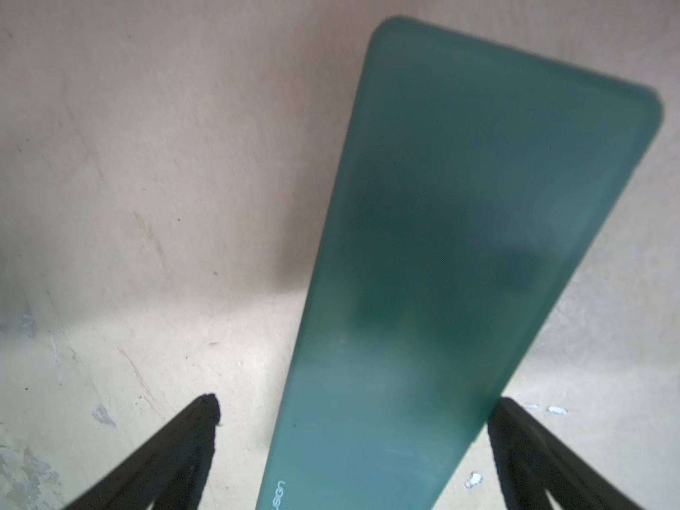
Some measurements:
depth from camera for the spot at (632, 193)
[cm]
8.5 cm
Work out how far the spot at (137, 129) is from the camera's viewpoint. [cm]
12.4 cm
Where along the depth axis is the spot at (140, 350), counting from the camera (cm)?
16.6 cm
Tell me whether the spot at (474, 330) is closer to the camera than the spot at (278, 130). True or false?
true
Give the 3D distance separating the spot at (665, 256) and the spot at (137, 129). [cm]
20.0 cm
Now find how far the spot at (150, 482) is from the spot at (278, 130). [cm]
10.3 cm
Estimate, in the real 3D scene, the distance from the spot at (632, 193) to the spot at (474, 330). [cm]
6.4 cm
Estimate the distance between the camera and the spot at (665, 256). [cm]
8.7 cm
